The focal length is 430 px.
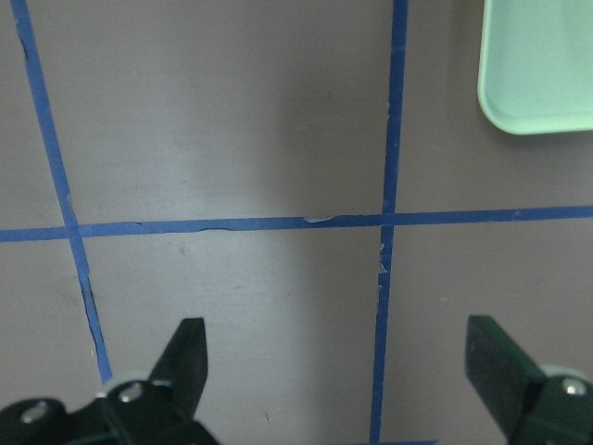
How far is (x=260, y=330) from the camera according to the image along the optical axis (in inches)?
14.32

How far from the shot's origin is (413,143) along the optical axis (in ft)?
1.024

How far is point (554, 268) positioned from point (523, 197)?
71 millimetres

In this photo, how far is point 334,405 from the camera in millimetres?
397

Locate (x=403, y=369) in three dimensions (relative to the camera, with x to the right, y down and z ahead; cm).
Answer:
(8.8, 13.2, 38.5)

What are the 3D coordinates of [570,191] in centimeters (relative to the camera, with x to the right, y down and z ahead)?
(20.3, -2.3, 33.0)

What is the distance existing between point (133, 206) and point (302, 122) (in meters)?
0.139

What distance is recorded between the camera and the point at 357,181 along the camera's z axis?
32.1 cm

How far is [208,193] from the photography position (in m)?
0.320

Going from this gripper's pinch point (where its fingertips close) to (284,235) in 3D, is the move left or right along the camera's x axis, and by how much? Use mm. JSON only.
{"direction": "left", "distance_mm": 26}

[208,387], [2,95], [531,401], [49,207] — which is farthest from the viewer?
[208,387]

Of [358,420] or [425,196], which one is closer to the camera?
[425,196]

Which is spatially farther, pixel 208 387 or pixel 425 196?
pixel 208 387

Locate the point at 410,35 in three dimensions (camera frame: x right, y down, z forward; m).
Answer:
(0.071, -0.122, 0.286)

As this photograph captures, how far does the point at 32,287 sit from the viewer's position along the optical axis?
13.47 inches

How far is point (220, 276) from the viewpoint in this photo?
13.56 inches

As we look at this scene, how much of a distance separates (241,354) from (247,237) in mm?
109

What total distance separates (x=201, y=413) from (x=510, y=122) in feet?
1.159

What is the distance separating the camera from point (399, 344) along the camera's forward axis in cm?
37.5

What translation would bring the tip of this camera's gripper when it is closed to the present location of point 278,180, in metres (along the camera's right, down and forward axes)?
(-0.030, -0.068, 0.159)

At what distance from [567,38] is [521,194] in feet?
0.362

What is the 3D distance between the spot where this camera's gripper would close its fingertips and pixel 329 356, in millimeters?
231

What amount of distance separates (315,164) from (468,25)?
137mm

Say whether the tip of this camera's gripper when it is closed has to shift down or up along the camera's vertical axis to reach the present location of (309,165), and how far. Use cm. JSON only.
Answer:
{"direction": "up", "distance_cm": 7.9}

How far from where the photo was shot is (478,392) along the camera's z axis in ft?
0.442

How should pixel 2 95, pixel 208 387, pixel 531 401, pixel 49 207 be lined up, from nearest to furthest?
pixel 531 401
pixel 2 95
pixel 49 207
pixel 208 387

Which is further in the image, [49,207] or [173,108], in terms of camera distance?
[49,207]
